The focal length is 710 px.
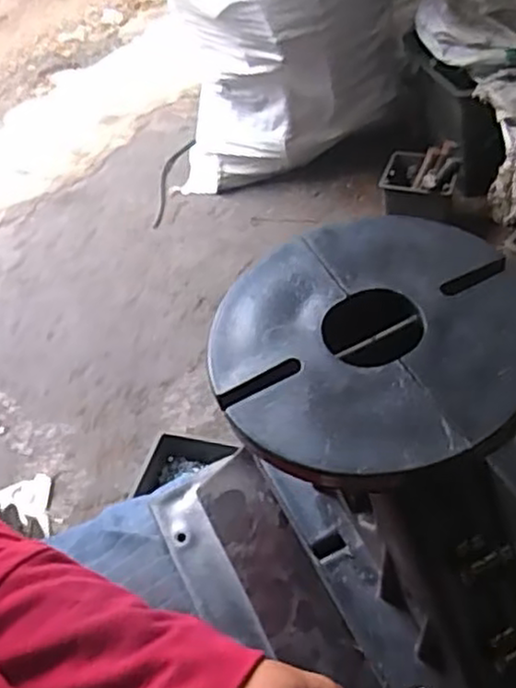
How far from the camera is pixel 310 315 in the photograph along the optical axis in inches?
10.20

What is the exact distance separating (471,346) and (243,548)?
24.4 centimetres

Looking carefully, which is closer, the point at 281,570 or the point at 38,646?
the point at 38,646

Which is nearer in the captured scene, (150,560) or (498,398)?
(498,398)

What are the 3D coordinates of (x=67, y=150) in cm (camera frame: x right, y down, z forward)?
(-44.3, -45.3, 179.2)

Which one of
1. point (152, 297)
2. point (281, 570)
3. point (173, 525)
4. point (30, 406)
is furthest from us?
point (152, 297)

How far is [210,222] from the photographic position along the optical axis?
57.65 inches

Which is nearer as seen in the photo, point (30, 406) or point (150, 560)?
point (150, 560)

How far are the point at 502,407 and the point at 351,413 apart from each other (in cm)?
4.8

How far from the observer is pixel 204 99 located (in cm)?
150.9

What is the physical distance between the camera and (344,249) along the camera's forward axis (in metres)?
0.281

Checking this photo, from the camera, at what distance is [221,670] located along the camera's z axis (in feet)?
0.954

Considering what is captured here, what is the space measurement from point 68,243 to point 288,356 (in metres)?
1.338

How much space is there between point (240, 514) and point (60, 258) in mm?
1137

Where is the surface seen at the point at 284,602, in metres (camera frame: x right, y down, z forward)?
(0.016, 0.150, 0.402)

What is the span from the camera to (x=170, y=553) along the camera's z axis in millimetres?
450

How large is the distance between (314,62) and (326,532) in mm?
1148

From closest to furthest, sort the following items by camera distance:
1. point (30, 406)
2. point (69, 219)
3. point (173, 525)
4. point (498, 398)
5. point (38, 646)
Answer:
1. point (498, 398)
2. point (38, 646)
3. point (173, 525)
4. point (30, 406)
5. point (69, 219)

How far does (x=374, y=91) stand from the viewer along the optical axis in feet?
4.800

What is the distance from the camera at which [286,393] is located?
240mm

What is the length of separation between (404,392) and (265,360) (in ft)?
0.165

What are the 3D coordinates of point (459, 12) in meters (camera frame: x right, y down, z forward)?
(0.357, -0.579, 1.264)

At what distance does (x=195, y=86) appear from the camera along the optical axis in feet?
6.265
